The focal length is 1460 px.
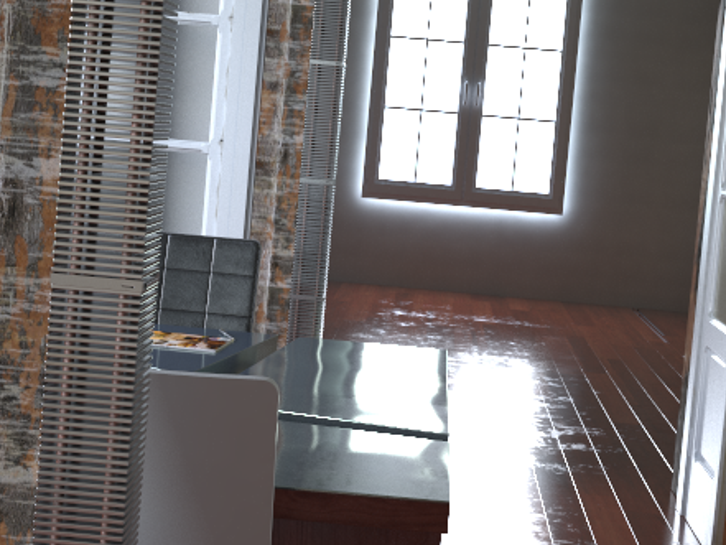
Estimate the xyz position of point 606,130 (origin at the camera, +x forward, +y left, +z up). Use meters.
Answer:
(11.35, -1.91, 1.11)

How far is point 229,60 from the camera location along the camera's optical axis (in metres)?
4.91

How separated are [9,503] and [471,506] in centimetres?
339

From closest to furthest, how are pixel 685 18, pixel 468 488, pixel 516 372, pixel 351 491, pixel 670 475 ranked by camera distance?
pixel 351 491 → pixel 468 488 → pixel 670 475 → pixel 516 372 → pixel 685 18

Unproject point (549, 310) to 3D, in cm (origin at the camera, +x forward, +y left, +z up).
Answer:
(1084, -139, -28)

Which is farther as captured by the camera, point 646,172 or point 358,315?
point 646,172

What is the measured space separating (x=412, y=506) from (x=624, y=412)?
15.2 feet

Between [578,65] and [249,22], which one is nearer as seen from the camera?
[249,22]

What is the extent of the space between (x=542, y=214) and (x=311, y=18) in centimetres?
677

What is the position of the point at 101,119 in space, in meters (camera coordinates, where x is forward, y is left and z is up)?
(1.78, 0.32, 0.19)

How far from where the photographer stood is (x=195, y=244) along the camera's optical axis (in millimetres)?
4427

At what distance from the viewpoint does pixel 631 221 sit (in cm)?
1141

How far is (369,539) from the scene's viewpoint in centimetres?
305

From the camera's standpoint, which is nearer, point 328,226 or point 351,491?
point 351,491

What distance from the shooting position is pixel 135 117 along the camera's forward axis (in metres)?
1.79

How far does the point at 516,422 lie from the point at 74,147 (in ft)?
16.4

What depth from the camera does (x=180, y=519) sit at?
2.26 meters

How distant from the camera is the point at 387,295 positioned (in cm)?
1092

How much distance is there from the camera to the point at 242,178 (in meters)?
4.94

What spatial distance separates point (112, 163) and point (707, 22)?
10.1 m

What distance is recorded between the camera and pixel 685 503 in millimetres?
5175

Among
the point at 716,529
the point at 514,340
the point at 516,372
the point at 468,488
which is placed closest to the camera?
the point at 716,529

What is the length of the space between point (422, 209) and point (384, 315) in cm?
187
